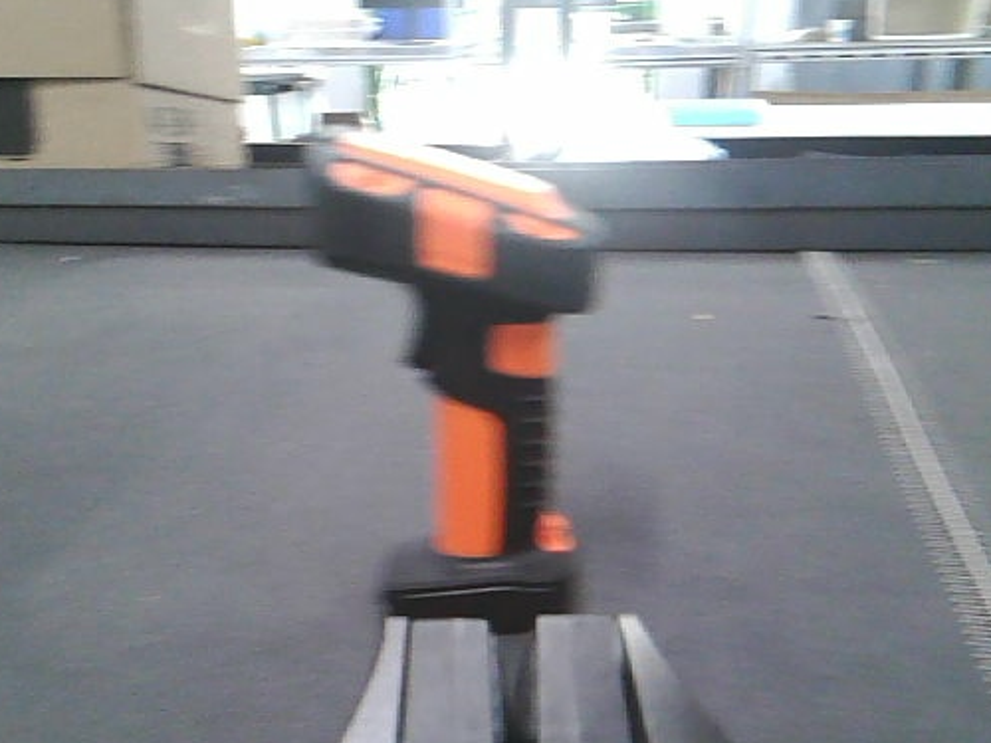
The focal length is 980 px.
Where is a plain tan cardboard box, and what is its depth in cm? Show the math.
Pixel: (119, 121)
Opposite edges: (59, 82), (59, 167)
Size in pixels = 167 - 82 = 85 px
Actual size ~ 8.5 cm
Depth = focal length * actual size / size in pixels = 980 * 8.5 / 85 = 98.0 cm
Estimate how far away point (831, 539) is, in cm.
43.9
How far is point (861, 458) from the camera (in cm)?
51.4
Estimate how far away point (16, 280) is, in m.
0.916
